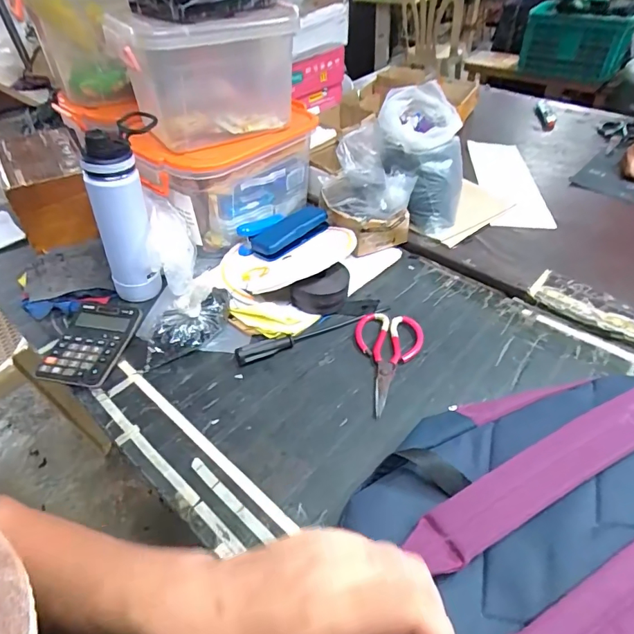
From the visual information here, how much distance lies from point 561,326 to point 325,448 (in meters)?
0.441

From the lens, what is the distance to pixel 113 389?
60.6cm

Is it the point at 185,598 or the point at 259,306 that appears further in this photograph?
the point at 259,306

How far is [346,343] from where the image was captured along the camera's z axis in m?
0.670

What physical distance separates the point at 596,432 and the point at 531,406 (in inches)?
3.31

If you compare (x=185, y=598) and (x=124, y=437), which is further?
(x=124, y=437)

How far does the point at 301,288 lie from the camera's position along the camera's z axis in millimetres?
679

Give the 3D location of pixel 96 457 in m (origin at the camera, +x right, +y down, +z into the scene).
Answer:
(-0.701, 0.446, 1.377)

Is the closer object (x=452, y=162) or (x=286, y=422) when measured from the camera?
(x=286, y=422)

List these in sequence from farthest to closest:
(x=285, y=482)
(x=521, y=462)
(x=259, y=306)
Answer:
(x=259, y=306) > (x=285, y=482) > (x=521, y=462)

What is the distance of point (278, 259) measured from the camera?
75.7 cm

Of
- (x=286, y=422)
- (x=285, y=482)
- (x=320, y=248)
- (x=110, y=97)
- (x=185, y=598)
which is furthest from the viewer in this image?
(x=110, y=97)

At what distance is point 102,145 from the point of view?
58.6 cm

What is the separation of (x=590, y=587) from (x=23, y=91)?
2.459m

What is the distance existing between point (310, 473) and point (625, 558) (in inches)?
11.98

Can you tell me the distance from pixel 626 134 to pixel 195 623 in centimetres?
140.9

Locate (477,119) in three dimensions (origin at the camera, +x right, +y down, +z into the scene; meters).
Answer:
(0.451, -0.553, 1.227)

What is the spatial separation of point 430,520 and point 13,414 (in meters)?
1.621

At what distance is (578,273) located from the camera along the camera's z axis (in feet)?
2.513

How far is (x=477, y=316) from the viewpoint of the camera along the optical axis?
2.371ft

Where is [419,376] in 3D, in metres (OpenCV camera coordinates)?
(0.148, 0.085, 0.629)

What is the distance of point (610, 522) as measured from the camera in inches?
15.48

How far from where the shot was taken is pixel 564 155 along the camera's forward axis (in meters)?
1.102
